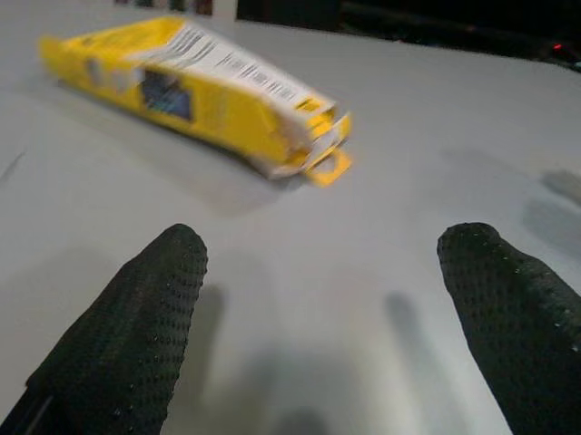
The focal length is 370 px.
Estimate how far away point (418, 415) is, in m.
0.11
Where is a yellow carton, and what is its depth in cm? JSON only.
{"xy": [164, 68], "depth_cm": 20.1}
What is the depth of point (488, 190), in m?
0.24
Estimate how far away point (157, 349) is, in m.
0.07
